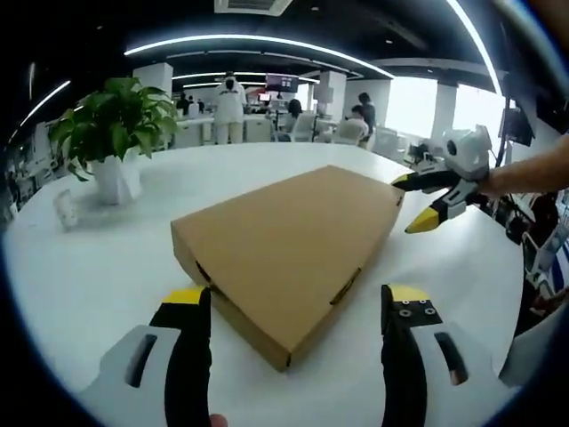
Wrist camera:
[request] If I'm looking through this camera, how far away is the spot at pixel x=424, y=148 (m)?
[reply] 3.483 meters
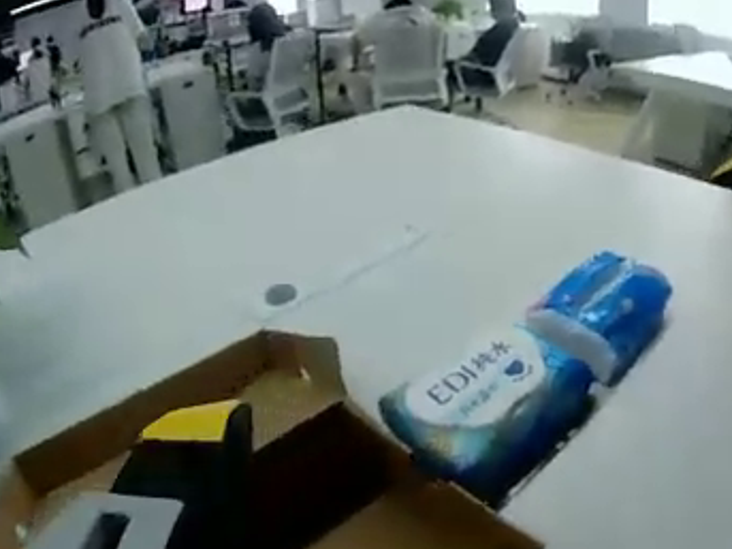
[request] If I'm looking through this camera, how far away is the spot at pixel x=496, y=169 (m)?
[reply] 0.788 meters
